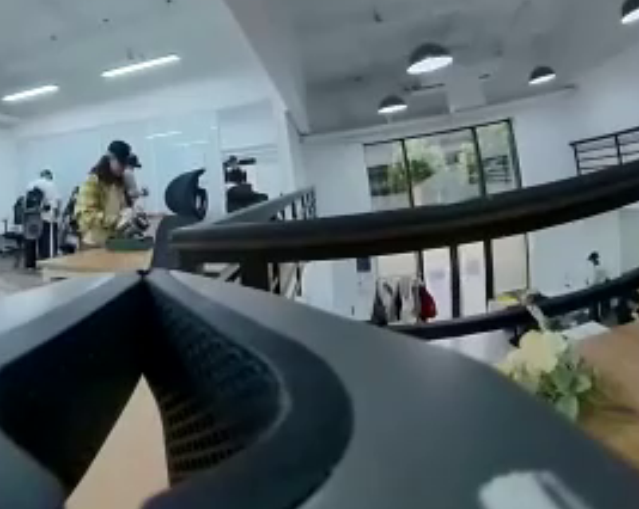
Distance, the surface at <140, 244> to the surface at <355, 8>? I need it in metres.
Approximately 4.688 m.
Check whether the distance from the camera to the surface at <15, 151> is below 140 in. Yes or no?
No.
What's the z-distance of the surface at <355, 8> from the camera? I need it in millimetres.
That's 4751 mm.
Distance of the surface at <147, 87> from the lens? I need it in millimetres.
Roughly 4988 mm.
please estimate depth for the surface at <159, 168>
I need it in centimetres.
The depth is 517.8 cm.
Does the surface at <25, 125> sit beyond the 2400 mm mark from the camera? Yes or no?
Yes.
